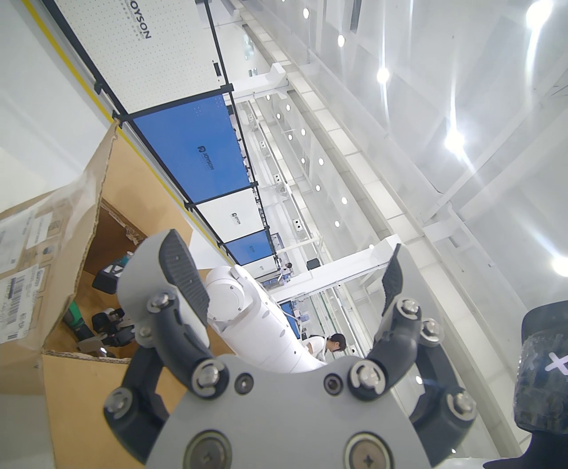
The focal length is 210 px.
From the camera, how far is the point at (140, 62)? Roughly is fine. 170 cm
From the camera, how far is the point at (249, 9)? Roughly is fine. 821 cm
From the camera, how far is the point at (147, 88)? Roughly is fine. 187 cm
